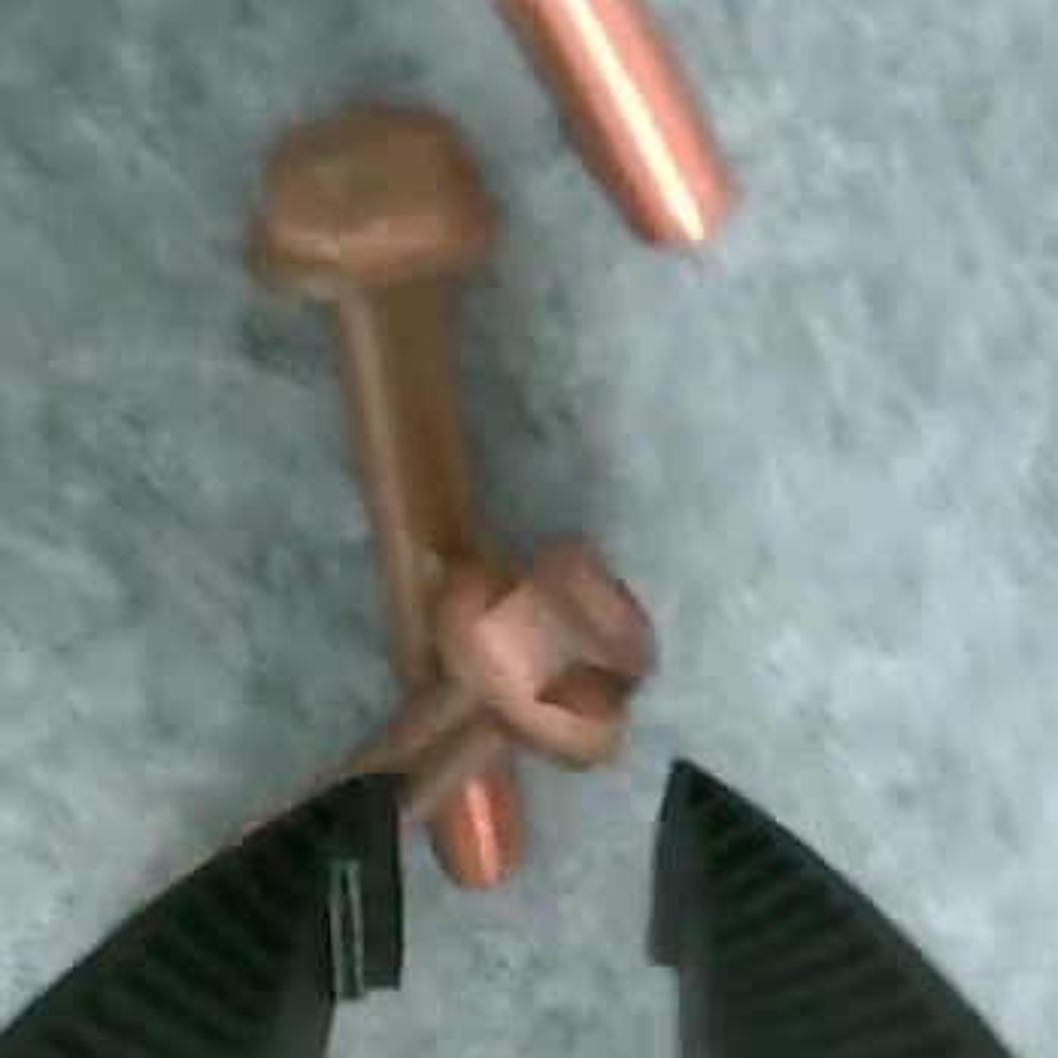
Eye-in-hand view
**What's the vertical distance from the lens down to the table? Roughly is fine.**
12 centimeters.

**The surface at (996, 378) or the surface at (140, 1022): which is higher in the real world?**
The surface at (140, 1022).

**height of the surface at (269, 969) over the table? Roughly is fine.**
4 centimeters.

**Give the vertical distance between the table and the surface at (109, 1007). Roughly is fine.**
5 centimeters.

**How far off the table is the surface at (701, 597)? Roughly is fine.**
0 centimeters.

